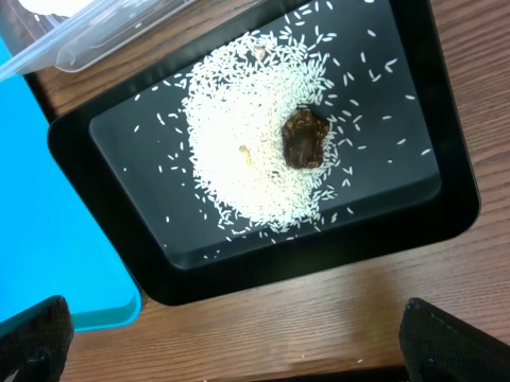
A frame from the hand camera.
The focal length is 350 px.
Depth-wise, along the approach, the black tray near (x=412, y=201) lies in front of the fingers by 16.7 cm.
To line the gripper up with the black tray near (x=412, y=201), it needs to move 13.7 cm right.
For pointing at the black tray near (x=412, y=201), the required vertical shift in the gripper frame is down.
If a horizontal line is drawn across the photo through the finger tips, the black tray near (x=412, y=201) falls above it.
